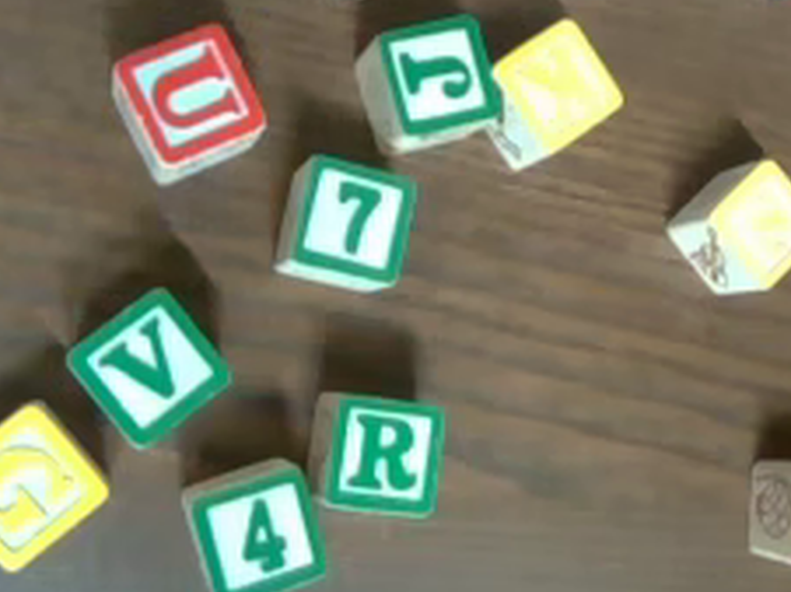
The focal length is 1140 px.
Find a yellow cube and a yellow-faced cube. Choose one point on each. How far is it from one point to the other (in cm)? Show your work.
Yellow cube: at (558, 92), depth ≈ 32.7 cm
Yellow-faced cube: at (747, 229), depth ≈ 34.6 cm
Offset in the image plane ≈ 7.0 cm
Depth offset = 34.6 − 32.7 = 1.9 cm
Total distance = √(offset in the image plane² + depth offset²) = √(7.0² + 1.9²) = 7.3 cm
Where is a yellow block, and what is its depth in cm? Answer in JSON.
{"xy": [22, 492], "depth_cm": 27.4}
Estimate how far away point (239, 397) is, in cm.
32.3
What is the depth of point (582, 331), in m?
0.359
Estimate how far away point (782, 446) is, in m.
0.381
